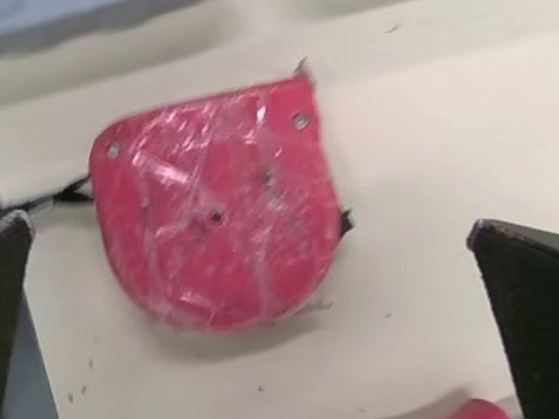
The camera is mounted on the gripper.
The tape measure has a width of 55 mm.
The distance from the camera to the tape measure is 148 mm.
